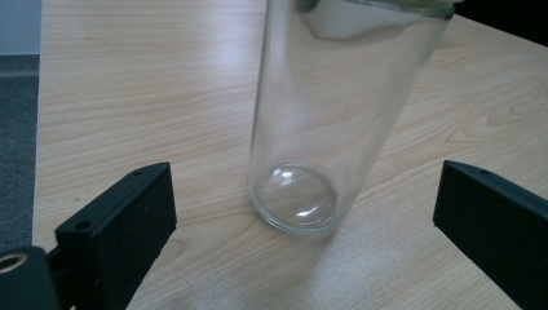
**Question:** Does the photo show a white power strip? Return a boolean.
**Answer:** False

**Question:** The surface at (115, 96) — depth (centimeters)?
**Answer:** 21.7

**Question:** Distance from camera: which is greater, the jar at pixel (323, 123) or the surface at (175, 233)? (Use None if it's out of view.)
**Answer:** surface at (175, 233)

**Question:** Quick one: depth of the surface at (89, 211) (centimeters)?
**Answer:** 6.3

